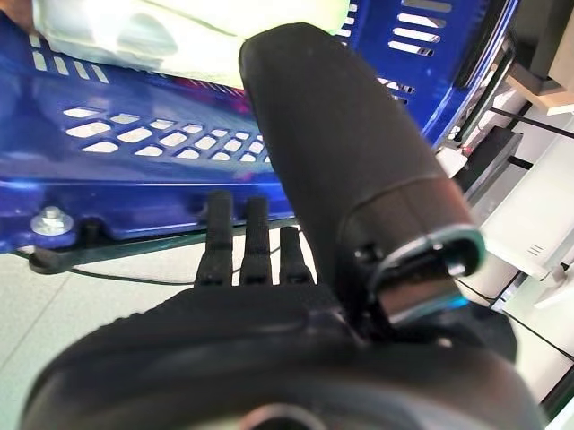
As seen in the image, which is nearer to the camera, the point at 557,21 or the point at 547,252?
the point at 557,21

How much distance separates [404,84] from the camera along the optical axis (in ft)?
1.10

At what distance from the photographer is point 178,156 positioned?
0.611 feet

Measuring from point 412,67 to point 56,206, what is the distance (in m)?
0.37

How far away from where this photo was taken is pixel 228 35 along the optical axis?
0.25m

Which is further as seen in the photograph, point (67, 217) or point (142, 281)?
point (142, 281)

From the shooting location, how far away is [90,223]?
130mm

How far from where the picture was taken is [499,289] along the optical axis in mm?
1492

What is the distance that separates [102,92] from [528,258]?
165.0cm

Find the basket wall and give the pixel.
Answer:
(143, 170)

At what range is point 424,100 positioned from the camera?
0.33m

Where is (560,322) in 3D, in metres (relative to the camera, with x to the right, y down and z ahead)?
(1.425, 0.580, 1.379)

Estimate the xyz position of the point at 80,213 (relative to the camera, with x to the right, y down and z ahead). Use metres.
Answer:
(-0.097, 0.002, 0.130)

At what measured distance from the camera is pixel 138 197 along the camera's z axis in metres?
0.15

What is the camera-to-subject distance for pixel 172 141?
201 millimetres

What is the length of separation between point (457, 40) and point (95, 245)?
38.7 centimetres

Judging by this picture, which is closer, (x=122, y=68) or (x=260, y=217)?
(x=260, y=217)

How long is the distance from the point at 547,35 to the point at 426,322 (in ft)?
1.54
